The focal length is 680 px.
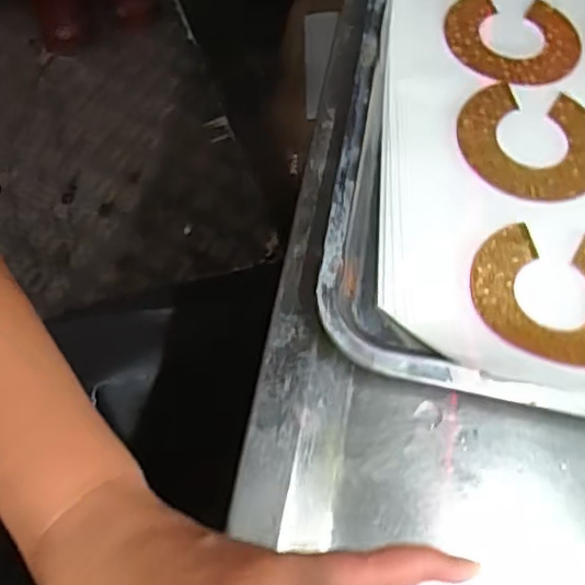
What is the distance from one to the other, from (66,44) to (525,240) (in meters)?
0.751

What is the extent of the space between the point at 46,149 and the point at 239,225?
266 mm

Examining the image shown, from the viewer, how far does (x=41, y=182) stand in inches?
31.55

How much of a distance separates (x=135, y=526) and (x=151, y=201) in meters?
0.588

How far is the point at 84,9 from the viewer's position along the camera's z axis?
2.826 feet

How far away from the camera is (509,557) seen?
307 millimetres

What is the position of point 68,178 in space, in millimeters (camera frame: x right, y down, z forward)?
(-273, -139, 803)

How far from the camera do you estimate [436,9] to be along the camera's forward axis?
442 millimetres

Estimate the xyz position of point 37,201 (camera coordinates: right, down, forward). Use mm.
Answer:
(-307, -110, 794)

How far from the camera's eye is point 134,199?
2.572 feet

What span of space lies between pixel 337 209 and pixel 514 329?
0.105m

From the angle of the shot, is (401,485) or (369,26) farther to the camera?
(369,26)

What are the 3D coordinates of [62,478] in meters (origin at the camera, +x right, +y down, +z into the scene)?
(-0.083, 0.066, 0.240)

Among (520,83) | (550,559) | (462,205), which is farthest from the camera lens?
(520,83)

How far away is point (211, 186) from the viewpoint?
790 mm

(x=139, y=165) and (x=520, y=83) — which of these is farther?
(x=139, y=165)

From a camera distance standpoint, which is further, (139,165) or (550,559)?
(139,165)

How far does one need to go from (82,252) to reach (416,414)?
0.542 meters

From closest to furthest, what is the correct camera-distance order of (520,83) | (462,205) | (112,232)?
(462,205)
(520,83)
(112,232)

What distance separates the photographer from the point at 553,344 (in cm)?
34.2

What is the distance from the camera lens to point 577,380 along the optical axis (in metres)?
0.325

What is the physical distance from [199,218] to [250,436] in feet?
1.630

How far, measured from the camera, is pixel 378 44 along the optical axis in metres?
0.408
